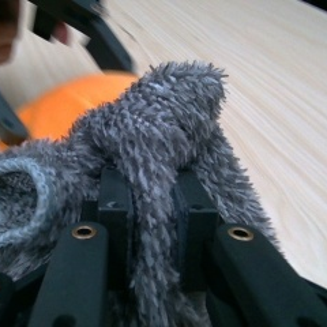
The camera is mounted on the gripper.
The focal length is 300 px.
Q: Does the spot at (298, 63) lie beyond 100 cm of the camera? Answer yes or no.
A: no
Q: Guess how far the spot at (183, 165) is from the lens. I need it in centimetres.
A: It's about 9.3 cm away.
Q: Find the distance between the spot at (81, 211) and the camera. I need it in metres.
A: I'd say 0.085 m.
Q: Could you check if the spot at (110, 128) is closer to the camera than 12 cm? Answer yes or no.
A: yes
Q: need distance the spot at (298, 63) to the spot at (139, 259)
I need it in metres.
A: 0.383 m or so.
